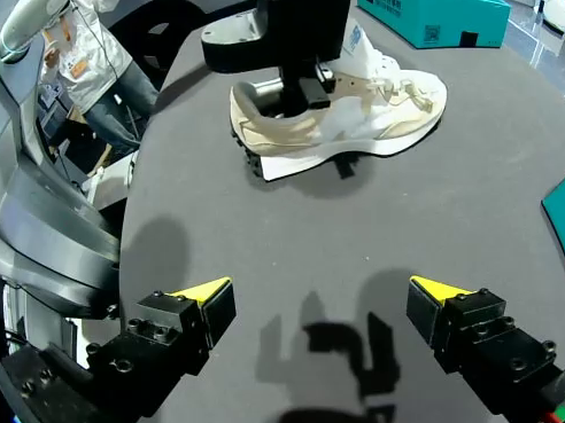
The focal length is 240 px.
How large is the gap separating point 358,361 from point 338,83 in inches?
10.84

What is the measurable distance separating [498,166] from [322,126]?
0.819 ft

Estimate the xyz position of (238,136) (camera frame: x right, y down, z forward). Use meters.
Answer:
(-0.057, -0.091, 0.291)

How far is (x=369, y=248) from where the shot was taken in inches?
9.43

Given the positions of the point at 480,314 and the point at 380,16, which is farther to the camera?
the point at 380,16

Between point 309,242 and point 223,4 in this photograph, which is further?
point 223,4

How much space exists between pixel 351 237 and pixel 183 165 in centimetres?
28.3

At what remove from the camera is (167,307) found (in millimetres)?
76

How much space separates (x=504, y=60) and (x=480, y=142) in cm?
36.3

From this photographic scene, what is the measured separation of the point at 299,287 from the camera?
242mm

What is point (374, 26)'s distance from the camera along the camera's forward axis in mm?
452

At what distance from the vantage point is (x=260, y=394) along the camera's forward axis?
0.656 ft

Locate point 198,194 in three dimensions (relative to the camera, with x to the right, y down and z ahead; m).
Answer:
(-0.121, -0.023, 0.333)

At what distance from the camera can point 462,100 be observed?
28.8cm

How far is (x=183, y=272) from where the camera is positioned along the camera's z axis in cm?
28.5

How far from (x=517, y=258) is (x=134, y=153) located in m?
1.095

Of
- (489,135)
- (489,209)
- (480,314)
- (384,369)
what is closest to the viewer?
(480,314)

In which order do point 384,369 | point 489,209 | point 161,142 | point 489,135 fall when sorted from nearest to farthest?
1. point 384,369
2. point 489,209
3. point 489,135
4. point 161,142

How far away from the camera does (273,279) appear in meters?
0.253

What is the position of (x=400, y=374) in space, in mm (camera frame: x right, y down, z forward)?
(104, 160, 175)

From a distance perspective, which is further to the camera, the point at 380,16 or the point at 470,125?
the point at 380,16

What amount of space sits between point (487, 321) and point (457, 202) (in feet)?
0.729

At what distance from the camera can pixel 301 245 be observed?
0.261m
